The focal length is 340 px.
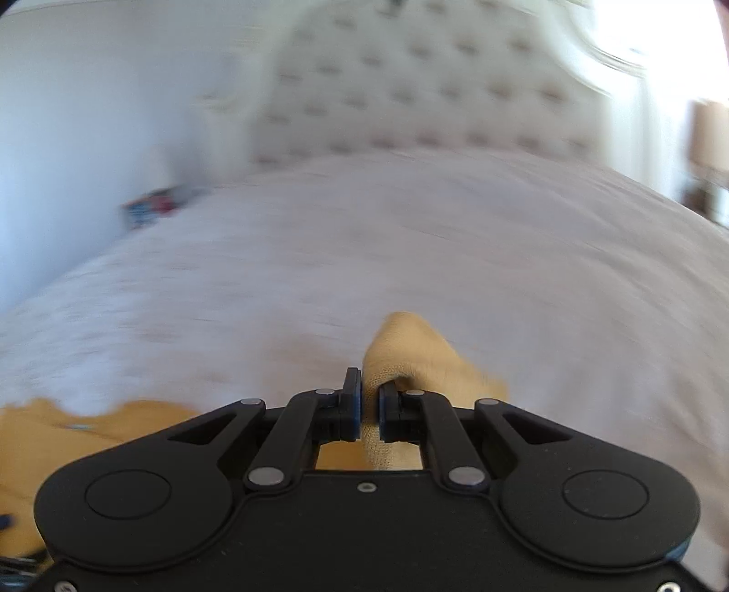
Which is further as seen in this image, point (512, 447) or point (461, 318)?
point (461, 318)

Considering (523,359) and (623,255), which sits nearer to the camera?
(523,359)

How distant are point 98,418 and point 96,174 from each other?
154.7 centimetres

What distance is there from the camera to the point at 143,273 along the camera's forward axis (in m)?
0.67

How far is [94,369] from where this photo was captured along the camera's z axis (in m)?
0.38

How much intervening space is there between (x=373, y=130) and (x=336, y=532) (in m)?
1.14

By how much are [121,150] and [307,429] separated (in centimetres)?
192.2

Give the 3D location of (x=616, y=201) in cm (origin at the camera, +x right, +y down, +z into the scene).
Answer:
(47.4, -19.4, 51.0)

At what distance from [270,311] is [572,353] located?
38.3 cm

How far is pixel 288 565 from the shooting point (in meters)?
0.04

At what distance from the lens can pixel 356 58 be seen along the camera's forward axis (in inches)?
35.44

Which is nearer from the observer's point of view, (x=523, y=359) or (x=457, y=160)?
(x=523, y=359)

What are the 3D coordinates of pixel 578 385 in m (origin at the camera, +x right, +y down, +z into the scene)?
(0.188, 0.075, 0.260)

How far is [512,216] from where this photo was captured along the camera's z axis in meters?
0.55

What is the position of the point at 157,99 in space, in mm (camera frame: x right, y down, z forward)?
(-1136, -1078, 1306)

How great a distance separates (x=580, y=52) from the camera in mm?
628

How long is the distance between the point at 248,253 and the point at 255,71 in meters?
0.90

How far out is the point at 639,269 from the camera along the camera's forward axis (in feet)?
1.19

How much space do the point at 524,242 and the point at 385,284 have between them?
227 mm

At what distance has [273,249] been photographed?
66.0 centimetres

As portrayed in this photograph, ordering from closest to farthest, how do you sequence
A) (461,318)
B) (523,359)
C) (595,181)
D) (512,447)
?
(512,447), (523,359), (461,318), (595,181)

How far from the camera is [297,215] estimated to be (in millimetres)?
793

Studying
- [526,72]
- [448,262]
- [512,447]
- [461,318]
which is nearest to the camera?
[512,447]
